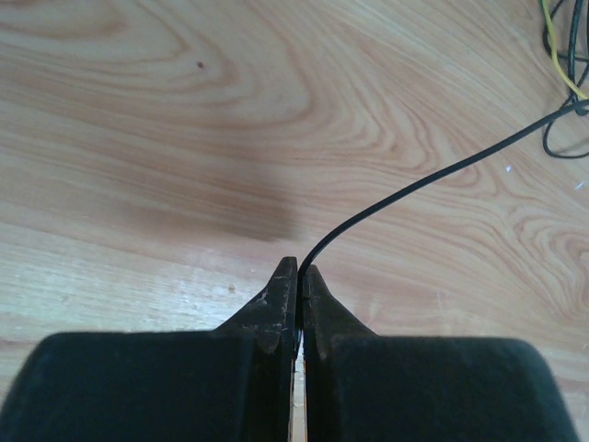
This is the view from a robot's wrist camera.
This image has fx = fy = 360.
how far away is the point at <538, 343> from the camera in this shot About 275 mm from the camera.
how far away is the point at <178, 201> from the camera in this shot About 136 mm from the camera.
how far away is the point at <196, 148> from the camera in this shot About 131 mm from the camera.
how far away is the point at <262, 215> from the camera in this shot About 151 mm from the camera.
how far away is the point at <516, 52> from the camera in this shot About 161 mm from the camera.
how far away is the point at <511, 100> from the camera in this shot About 170 mm from the camera.
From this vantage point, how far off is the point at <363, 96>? I'd estimate 144 mm.
